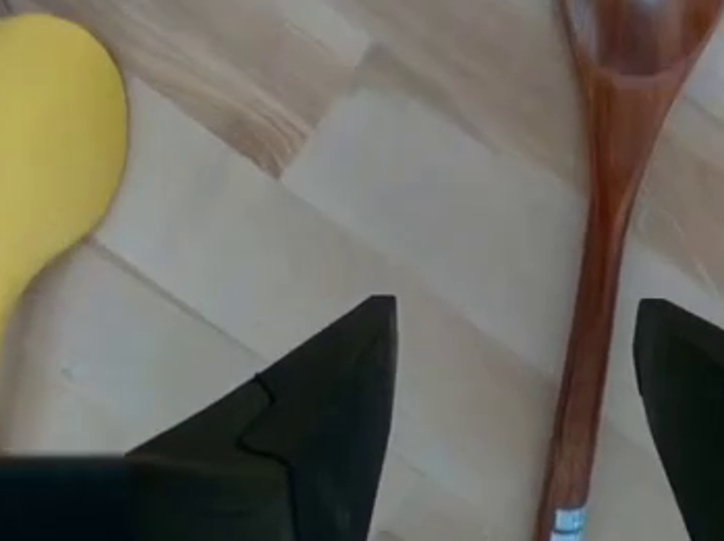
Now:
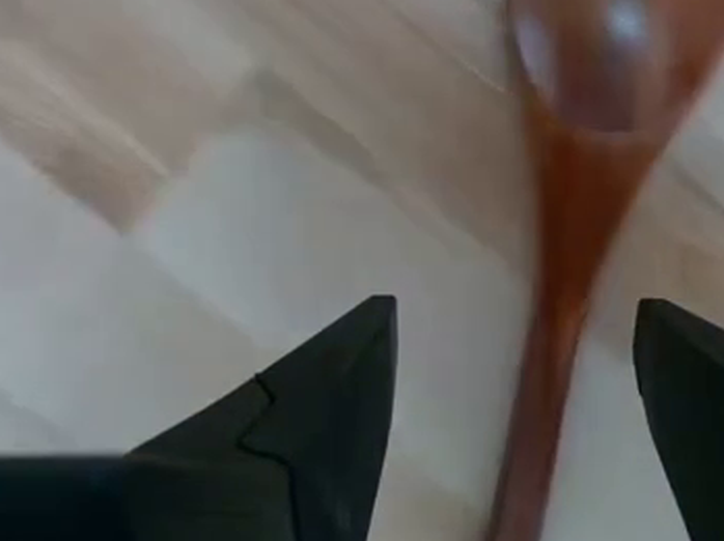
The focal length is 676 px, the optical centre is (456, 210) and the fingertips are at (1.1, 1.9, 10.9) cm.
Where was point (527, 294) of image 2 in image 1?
[583, 206]
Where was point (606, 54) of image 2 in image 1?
[634, 17]
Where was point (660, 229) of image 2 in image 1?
[683, 148]
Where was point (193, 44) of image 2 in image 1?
[324, 30]
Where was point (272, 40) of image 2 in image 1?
[380, 21]
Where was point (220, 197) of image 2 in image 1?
[348, 147]
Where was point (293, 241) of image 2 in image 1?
[404, 177]
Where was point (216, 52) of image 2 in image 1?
[342, 34]
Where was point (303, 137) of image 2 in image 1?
[409, 96]
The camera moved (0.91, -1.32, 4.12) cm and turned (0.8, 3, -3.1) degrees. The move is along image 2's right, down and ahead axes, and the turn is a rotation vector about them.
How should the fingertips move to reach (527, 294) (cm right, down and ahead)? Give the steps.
In image 1: (583, 206)
Lens distortion: small
With the camera's turn undone = (583, 206) rotated by (-0.8, -3, 3.1) degrees = (546, 221)
Parallax in y = 221 - 294 = -73 px
Pixels from centre = 221 - 210 = 11 px
Depth = (focal length * move down - pixels from centre * move ahead) / parallax = (676 * (-1.32) - 11 * 4.12) / (-73) = (-892.32 - 45.32) / (-73) = -937.64 / (-73) = 12.8 cm
Right of the camera = (x - centre x) * depth / focal length = (527 - 456) * 12.8 / 676 = 1.3 cm
Down from the camera = (y - centre y) * depth / focal length = (294 - 210) * 12.8 / 676 = 1.6 cm
Offset = (right, down, depth) - fingertips = (1.3, 1.6, 12.8) - (1.1, 1.9, 10.9) = (0.2, -0.3, 1.9) cm
Is that point where the fingertips would close? no
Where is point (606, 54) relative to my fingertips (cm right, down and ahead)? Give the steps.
In image 1: (634, 17)
Lens distortion: small
With the camera's turn undone = (634, 17) rotated by (-0.8, -3, 3.1) degrees = (606, 38)
Parallax in y = 38 - 54 = -16 px
Pixels from centre = 38 - 210 = -172 px
Depth = (focal length * move down - pixels from centre * move ahead) / parallax = (676 * (-1.32) - (-172) * 4.12) / (-16) = (-892.32 - (-708.64)) / (-16) = -183.68 / (-16) = 11.5 cm
Right of the camera = (x - centre x) * depth / focal length = (606 - 456) * 11.5 / 676 = 2.6 cm
Down from the camera = (y - centre y) * depth / focal length = (54 - 210) * 11.5 / 676 = -2.7 cm
Offset = (right, down, depth) - fingertips = (2.6, -2.7, 11.5) - (1.1, 1.9, 10.9) = (1.5, -4.6, 0.6) cm
Is that point where the fingertips would close? no
